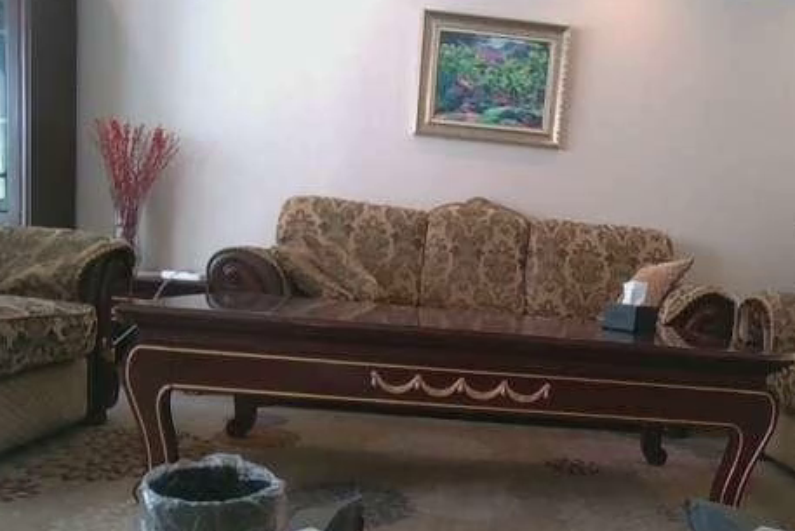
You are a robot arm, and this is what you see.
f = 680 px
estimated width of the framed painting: 78 cm
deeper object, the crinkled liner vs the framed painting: The framed painting
